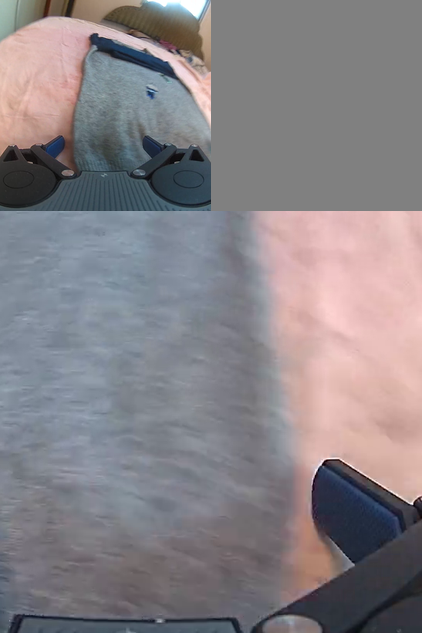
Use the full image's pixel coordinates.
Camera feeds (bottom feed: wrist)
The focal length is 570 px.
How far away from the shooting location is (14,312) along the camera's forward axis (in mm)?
239

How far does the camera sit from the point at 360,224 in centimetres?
19.7

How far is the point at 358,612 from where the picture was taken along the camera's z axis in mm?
68

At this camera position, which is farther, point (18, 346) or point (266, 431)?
point (18, 346)

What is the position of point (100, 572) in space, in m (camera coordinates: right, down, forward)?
(-0.032, 0.046, 0.167)

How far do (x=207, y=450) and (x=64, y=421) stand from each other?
5.5 centimetres

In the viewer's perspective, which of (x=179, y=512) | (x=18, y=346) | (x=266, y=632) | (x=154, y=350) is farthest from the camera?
(x=18, y=346)

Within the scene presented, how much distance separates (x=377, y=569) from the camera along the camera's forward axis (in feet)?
0.250

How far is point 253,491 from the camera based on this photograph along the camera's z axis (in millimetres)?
165

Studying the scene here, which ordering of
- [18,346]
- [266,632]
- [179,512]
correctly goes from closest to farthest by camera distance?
[266,632]
[179,512]
[18,346]

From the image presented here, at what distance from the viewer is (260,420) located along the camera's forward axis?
0.174m

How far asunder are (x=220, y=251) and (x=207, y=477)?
0.090 metres

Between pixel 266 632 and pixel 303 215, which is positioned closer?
pixel 266 632

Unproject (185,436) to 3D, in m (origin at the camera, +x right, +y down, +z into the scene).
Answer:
(-0.008, 0.005, 0.179)

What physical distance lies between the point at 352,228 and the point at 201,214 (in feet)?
0.216

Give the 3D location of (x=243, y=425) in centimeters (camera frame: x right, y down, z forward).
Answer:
(1.0, 0.1, 17.5)

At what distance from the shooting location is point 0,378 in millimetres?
220

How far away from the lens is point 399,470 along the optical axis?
15.4 cm

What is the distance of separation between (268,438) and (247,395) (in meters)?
0.016

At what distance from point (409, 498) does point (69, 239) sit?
7.48 inches

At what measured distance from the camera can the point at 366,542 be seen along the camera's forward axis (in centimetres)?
10.7

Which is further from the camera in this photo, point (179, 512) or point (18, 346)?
point (18, 346)

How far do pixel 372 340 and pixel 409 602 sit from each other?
12.0 centimetres
